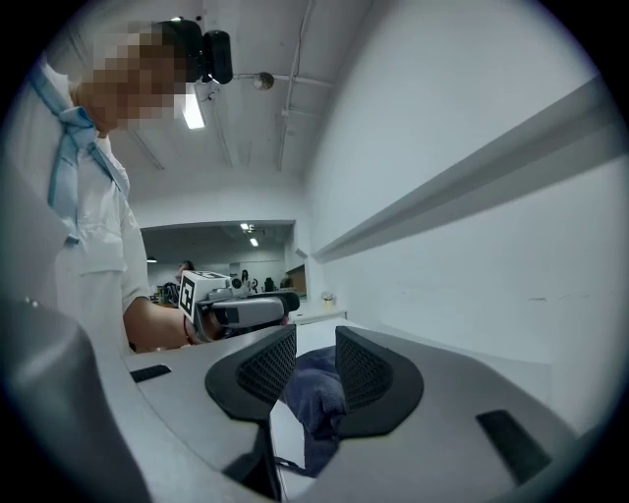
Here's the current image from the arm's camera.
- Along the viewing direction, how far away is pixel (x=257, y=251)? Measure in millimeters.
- 5117mm
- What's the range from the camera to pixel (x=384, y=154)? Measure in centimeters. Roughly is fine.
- 66cm
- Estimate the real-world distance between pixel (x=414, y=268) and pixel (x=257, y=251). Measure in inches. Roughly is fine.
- 202in
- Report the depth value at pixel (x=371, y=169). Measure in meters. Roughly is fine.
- 0.79m
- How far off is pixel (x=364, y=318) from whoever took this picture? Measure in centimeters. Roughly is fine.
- 120cm
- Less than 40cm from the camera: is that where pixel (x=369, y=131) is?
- no
